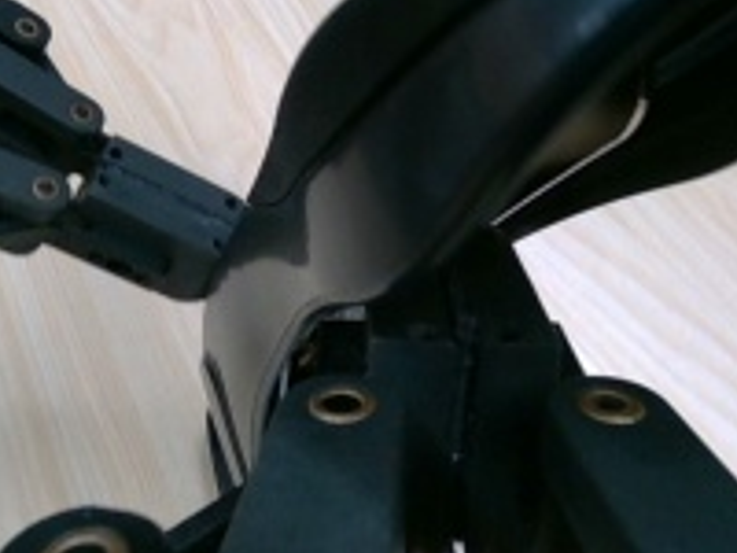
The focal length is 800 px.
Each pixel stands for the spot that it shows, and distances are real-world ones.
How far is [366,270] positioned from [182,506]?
0.206m

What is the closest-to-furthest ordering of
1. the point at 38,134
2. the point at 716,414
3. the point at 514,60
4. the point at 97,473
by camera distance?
the point at 514,60
the point at 38,134
the point at 97,473
the point at 716,414

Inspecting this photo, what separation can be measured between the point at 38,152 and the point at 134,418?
0.439ft

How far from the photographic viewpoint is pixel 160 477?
0.881 feet

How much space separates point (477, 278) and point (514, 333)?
1.2 centimetres

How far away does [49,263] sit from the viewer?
0.315 m

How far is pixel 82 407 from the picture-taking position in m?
0.281

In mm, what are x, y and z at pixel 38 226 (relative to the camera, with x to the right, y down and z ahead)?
(-64, -10, 155)

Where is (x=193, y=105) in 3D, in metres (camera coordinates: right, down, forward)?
(-0.082, -0.080, 0.369)

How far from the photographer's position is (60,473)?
0.877 feet

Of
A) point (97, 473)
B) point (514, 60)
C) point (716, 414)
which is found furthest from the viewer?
point (716, 414)

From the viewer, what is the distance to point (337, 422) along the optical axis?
2.78 inches

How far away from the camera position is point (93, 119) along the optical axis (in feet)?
0.550

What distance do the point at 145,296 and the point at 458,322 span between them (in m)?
0.244

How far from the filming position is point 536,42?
63 mm

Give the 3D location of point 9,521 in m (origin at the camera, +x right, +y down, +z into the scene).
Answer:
(-0.115, 0.078, 0.258)

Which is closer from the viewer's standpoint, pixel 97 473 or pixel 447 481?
pixel 447 481

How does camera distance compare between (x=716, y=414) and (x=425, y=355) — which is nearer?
(x=425, y=355)

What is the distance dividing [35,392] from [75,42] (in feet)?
0.631

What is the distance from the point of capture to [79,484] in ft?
0.872

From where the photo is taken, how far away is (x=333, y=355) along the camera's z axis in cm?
9.2

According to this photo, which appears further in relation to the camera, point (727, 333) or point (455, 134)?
point (727, 333)

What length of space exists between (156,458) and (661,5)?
246mm
